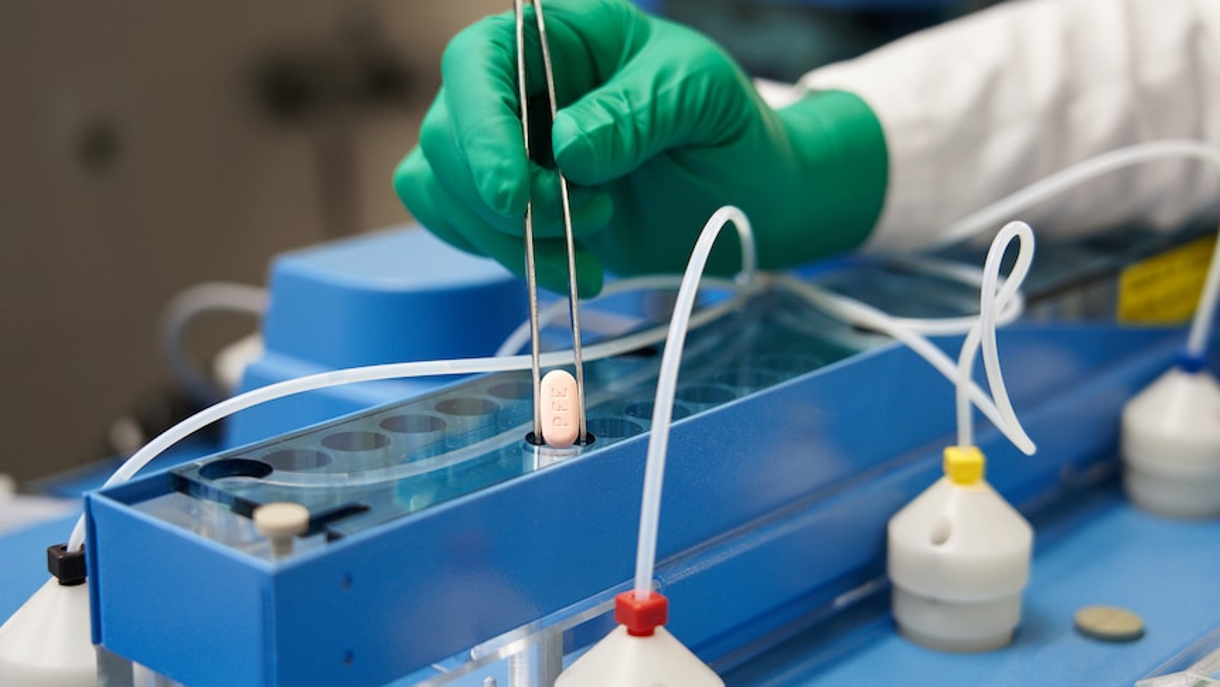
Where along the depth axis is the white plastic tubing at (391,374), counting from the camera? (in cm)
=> 48.7
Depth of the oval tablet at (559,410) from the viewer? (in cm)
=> 46.6
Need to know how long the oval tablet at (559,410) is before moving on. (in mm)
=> 17
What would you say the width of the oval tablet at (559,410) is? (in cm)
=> 0.7
